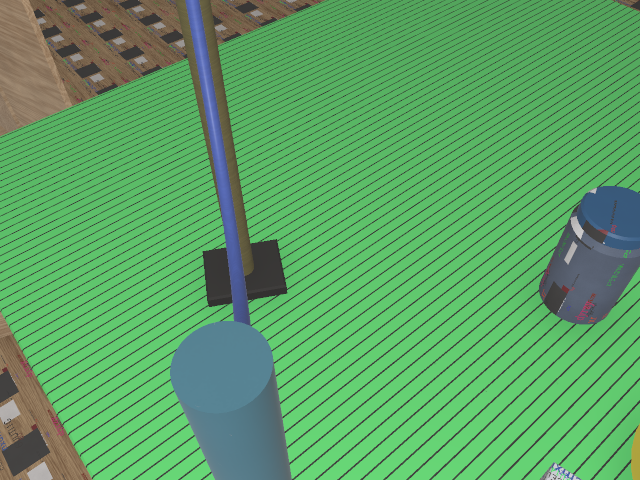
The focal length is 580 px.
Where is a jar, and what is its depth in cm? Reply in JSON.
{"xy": [594, 256], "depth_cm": 47.9}
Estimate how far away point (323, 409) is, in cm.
50.1
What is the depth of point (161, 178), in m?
0.69
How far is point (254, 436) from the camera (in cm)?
14.1
